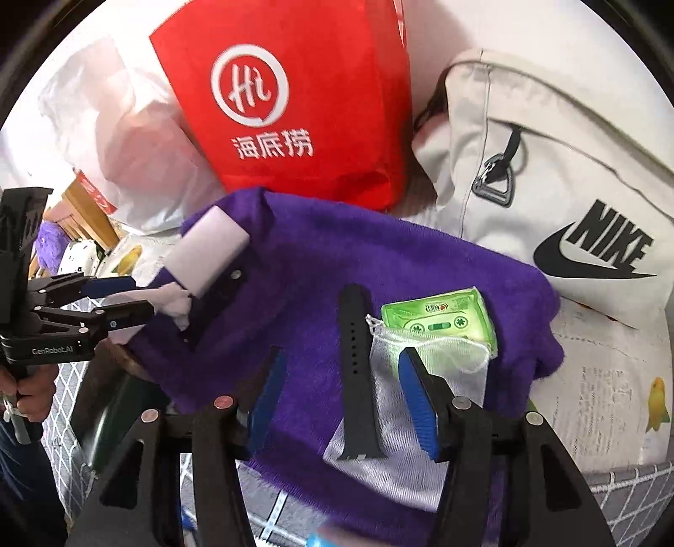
The surface at (187, 88) vs the surface at (335, 442), which is nearer the lens?
The surface at (335, 442)
Checking: how far is the surface at (155, 286) from my camera right now, in mm?
218 mm
What distance separates the surface at (362, 410) from the camera, in mm?
155 mm
For this image, determine the depth of the surface at (290, 394). Measure in mm.
173 mm
Of the surface at (309, 415) and the surface at (409, 355), which has the smaller depth?
The surface at (409, 355)
The surface at (309, 415) is how far from the surface at (335, 442), in mm?
26 mm
